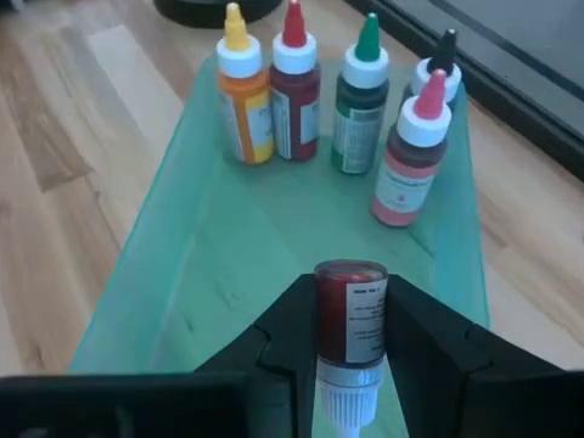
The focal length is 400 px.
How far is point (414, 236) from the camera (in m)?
0.28
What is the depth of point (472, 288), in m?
0.20
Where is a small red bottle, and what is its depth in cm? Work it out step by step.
Position in the image: (295, 72)
Edges: (270, 80), (320, 80)
Size in the image = 320 - 270 = 50 px
Physical size ~ 3.3 cm
Distance = focal length * physical size / size in the image = 400 * 3.3 / 50 = 26.4 cm
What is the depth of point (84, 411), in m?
0.04
